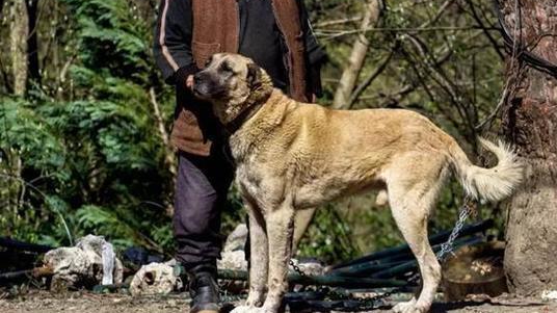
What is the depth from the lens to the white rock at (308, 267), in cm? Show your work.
Opposite edges: (289, 266), (326, 269)
True size across the view: about 30.9 cm
Apparent size = sqrt((326 - 289)^2 + (269 - 266)^2) = 37 px
Focal length: about 2500 px
Depth = focal length * true size / apparent size = 2500 * 30.9 / 37 = 2087.8 cm
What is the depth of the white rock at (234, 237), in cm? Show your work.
Opposite edges: (241, 223), (232, 251)
True size across the view: about 25.6 cm
Apparent size = sqrt((241 - 232)^2 + (251 - 223)^2) = 29 px
Depth = focal length * true size / apparent size = 2500 * 25.6 / 29 = 2206.9 cm
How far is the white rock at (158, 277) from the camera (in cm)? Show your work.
Opposite edges: (128, 289), (182, 282)
True size across the view: about 37.8 cm
Apparent size = sqrt((182 - 128)^2 + (289 - 282)^2) = 54 px
Depth = focal length * true size / apparent size = 2500 * 37.8 / 54 = 1750.0 cm
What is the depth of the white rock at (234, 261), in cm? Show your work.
Opposite edges: (217, 261), (247, 261)
True size across the view: about 23.3 cm
Apparent size = 247 - 217 = 30 px
Depth = focal length * true size / apparent size = 2500 * 23.3 / 30 = 1941.7 cm
